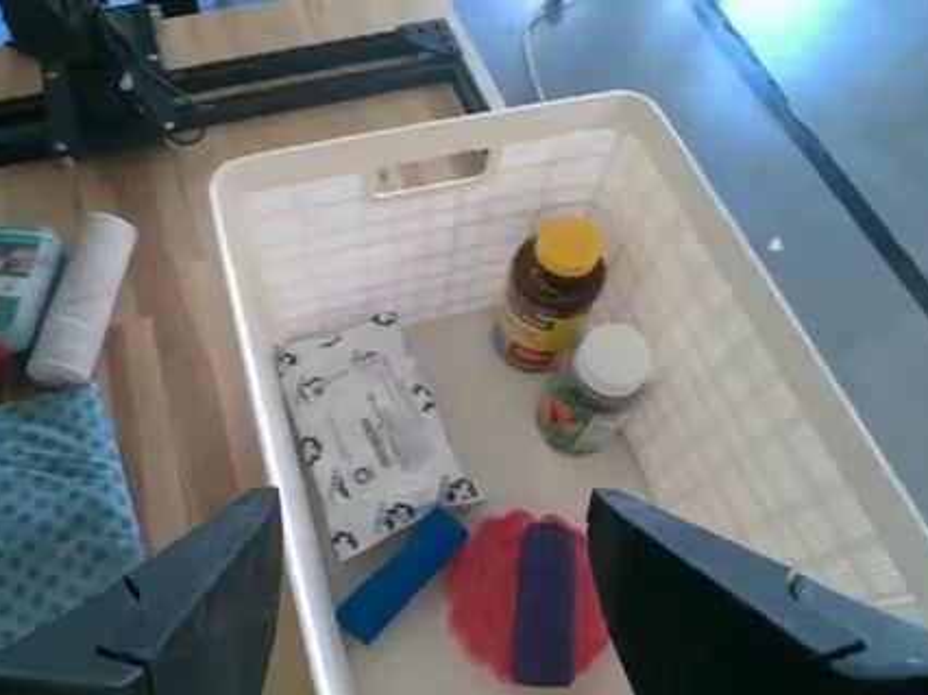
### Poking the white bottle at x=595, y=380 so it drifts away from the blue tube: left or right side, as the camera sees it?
left

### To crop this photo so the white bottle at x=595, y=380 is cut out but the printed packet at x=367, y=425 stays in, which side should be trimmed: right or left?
right

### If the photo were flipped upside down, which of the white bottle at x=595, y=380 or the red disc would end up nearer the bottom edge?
the white bottle

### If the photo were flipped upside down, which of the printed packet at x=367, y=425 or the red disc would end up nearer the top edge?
the red disc

